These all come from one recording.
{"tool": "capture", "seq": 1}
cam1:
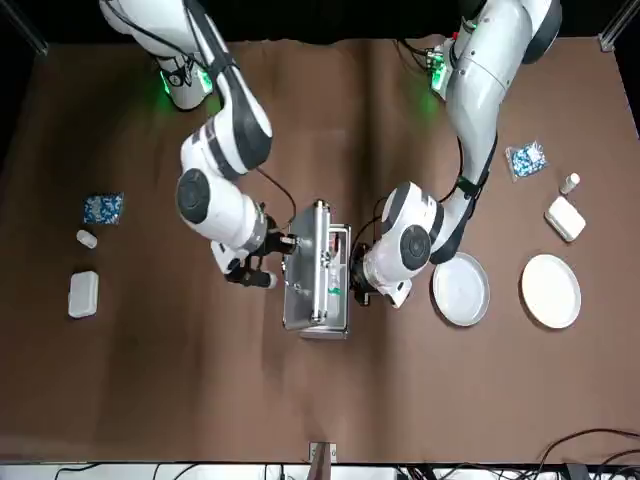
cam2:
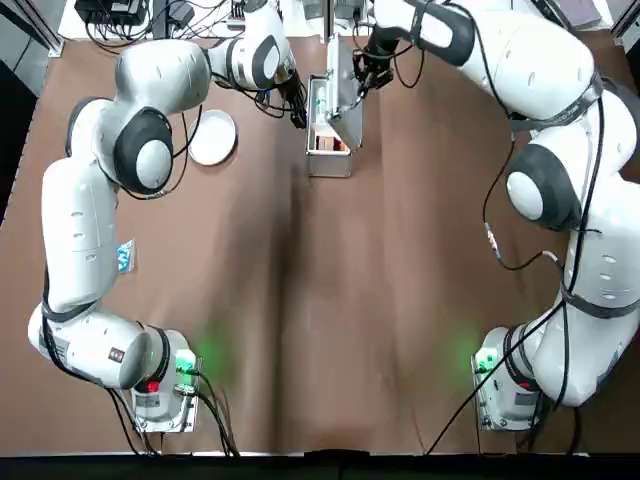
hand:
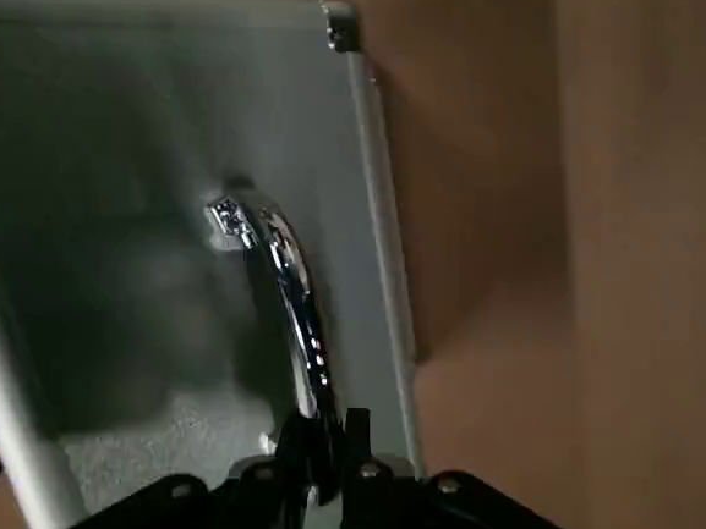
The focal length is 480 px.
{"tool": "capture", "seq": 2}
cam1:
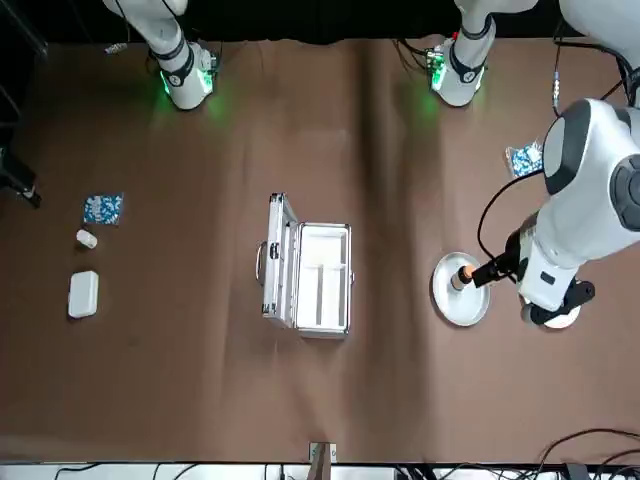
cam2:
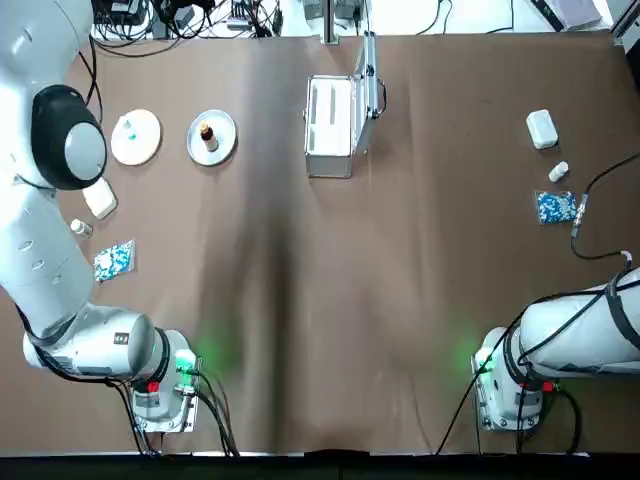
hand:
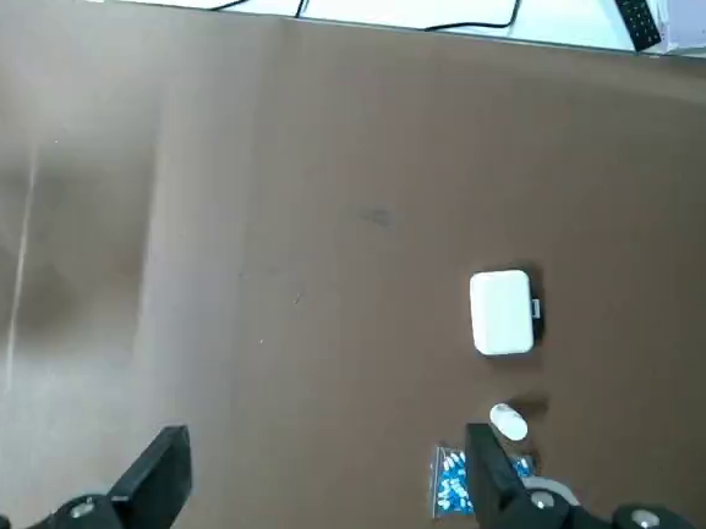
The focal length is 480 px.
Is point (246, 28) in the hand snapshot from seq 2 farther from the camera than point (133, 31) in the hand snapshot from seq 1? yes
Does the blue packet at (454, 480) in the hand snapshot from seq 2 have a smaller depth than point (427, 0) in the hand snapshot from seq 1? no
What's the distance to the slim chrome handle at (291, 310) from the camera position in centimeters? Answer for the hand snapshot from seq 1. 14.1 cm
